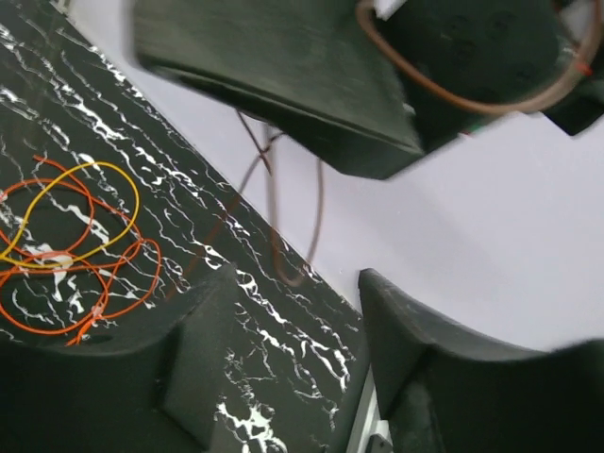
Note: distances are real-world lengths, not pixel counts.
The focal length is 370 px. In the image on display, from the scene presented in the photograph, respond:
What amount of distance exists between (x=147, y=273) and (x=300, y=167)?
26.7cm

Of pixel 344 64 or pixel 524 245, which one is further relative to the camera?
pixel 524 245

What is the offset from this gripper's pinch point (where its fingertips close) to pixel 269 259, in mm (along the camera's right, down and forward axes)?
(-46, 22, 370)

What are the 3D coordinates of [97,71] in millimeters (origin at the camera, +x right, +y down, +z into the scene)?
(-276, -213, 489)

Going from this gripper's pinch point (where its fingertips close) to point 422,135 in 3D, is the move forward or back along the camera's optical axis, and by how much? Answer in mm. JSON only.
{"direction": "back", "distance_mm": 43}

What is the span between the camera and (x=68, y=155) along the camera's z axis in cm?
39.7

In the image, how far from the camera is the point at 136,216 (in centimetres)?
41.3

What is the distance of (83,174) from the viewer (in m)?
0.398

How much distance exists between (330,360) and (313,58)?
0.466 m

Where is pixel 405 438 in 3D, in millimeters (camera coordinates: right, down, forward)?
(28, 57, 99)

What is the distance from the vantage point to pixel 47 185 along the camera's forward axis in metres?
0.365

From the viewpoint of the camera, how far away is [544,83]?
0.084m

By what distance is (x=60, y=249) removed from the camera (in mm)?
342

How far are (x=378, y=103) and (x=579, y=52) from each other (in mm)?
45

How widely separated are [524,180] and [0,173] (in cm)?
57.0

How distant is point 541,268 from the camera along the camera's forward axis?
1.641 feet

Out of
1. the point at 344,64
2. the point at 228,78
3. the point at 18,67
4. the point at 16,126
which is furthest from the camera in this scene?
the point at 18,67

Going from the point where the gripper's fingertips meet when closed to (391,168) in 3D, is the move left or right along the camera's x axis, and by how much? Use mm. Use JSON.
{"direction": "right", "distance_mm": 28}

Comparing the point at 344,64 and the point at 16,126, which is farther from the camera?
the point at 16,126

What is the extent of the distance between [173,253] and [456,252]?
0.393 metres

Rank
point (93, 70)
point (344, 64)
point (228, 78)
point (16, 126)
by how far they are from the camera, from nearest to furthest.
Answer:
1. point (228, 78)
2. point (344, 64)
3. point (16, 126)
4. point (93, 70)

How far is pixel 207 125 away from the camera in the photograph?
550mm

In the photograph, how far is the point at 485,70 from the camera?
9.3 centimetres

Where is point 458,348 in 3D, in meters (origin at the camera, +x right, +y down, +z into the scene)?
(0.030, 0.023, 0.072)

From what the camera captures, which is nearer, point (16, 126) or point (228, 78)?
point (228, 78)

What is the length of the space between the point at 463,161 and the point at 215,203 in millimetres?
333

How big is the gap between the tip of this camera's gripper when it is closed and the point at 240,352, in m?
0.294
